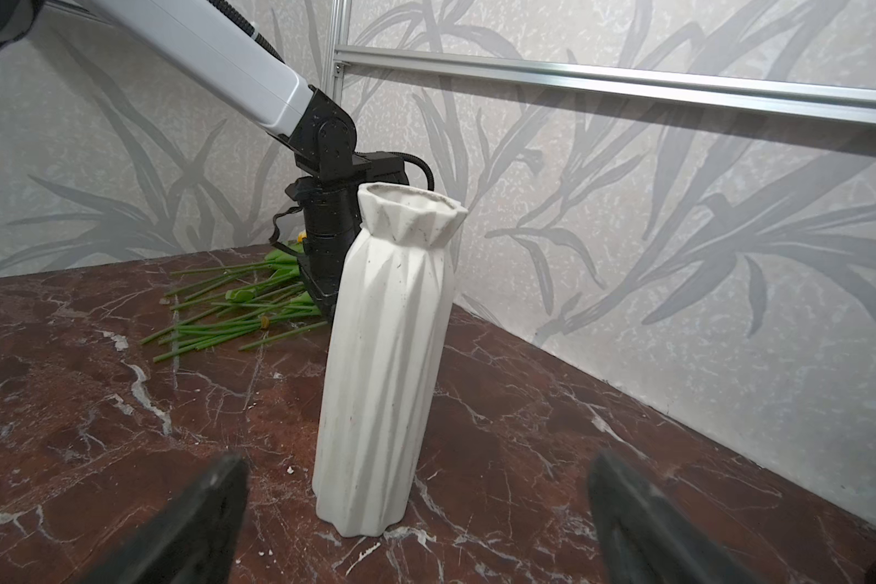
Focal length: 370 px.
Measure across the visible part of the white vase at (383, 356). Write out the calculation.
True size ≈ 24.7 cm
Edge pixels: (348, 536), (416, 188)
Size in pixels = √((416 − 348)² + (536 − 188)²) = 355 px
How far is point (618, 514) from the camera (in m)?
0.08
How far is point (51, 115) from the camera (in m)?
0.55
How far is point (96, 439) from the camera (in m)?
0.32
